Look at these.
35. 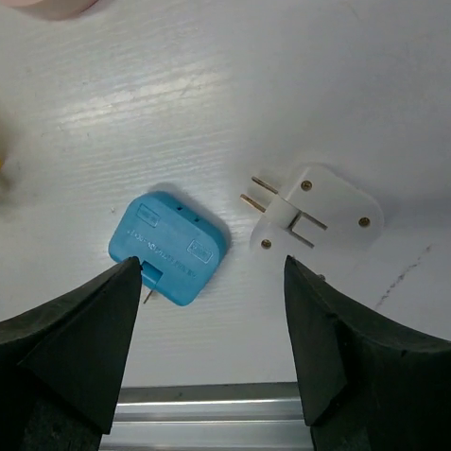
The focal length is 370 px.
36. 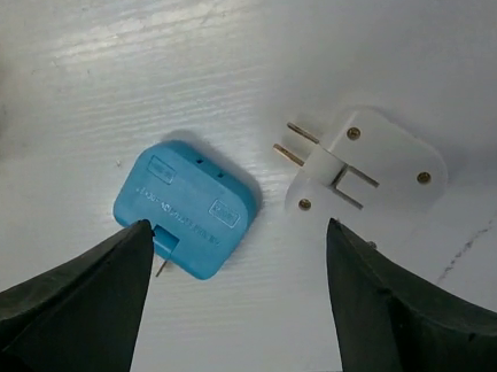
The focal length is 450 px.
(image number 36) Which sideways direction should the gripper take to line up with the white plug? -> right
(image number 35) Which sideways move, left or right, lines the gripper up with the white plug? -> right
